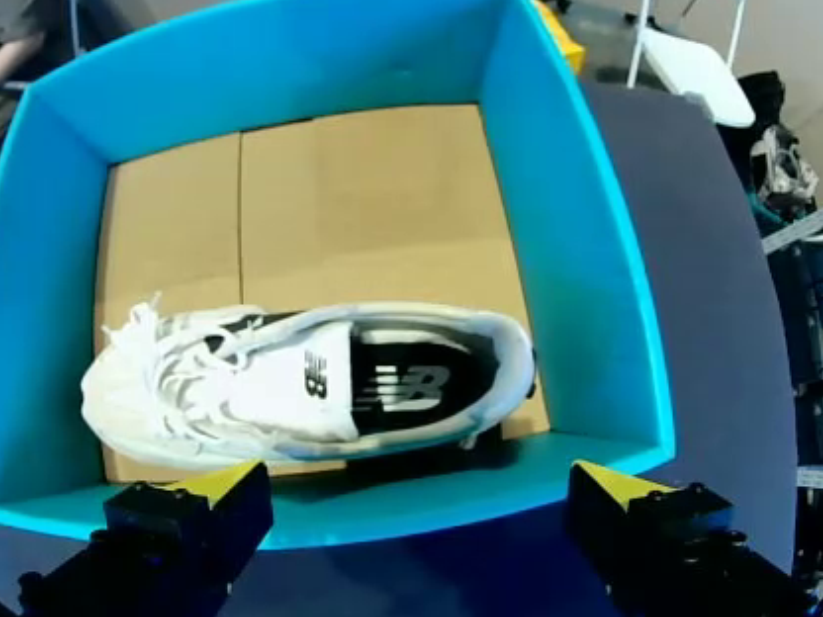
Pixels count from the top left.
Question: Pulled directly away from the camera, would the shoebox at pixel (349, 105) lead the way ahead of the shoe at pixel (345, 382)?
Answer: yes

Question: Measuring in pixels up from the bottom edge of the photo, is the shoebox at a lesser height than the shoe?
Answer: no

